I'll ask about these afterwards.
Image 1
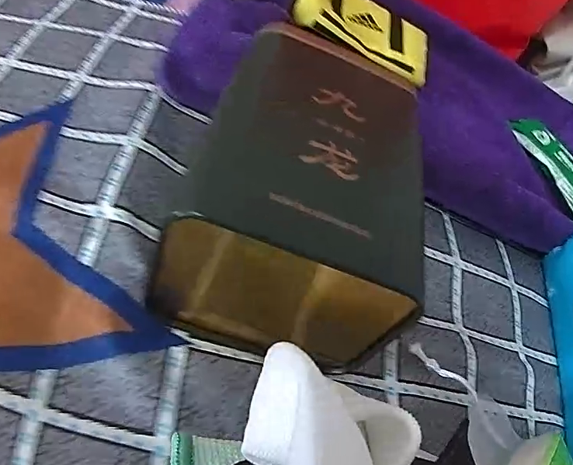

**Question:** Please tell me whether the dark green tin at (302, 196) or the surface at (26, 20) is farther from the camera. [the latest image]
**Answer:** surface at (26, 20)

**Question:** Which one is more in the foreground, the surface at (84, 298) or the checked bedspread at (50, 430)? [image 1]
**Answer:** checked bedspread at (50, 430)

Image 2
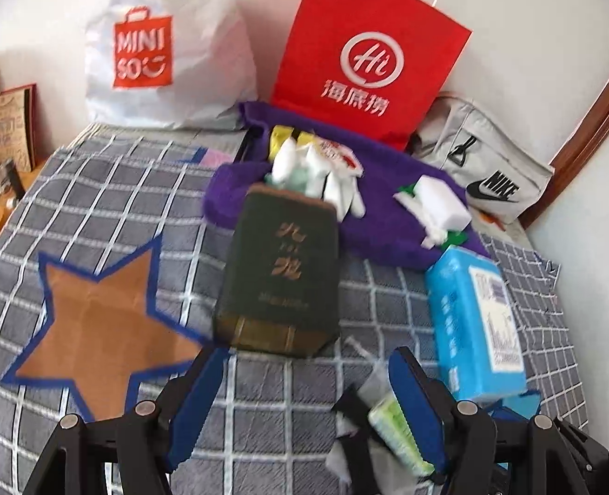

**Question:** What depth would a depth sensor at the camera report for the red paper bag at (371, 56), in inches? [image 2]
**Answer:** 12.5

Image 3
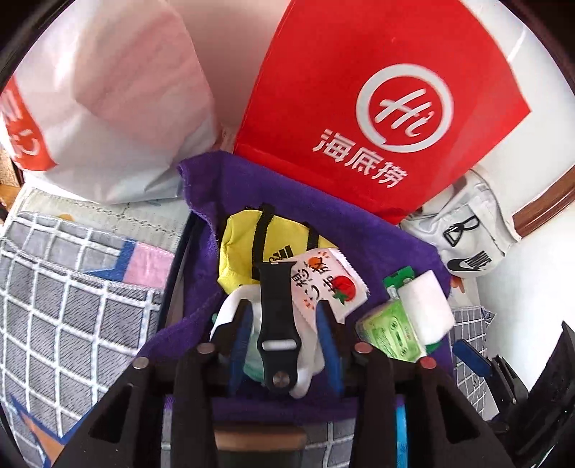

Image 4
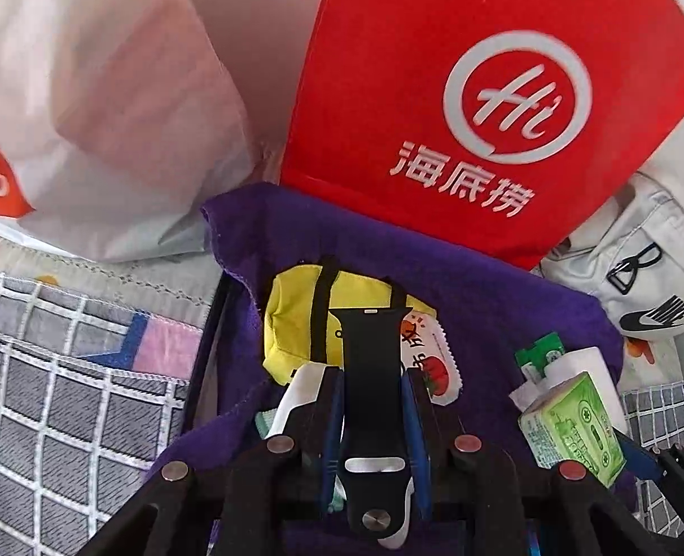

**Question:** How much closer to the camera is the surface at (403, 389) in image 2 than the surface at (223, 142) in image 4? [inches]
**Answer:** 3.8

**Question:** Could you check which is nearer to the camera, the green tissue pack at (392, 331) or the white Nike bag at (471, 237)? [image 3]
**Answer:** green tissue pack

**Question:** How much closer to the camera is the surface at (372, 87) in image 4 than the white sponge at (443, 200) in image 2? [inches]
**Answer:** 7.4

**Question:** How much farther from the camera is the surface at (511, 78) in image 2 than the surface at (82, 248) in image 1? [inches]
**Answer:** 9.3

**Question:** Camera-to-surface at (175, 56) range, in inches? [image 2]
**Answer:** 9.3

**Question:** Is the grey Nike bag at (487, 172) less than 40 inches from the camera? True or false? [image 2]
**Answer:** True

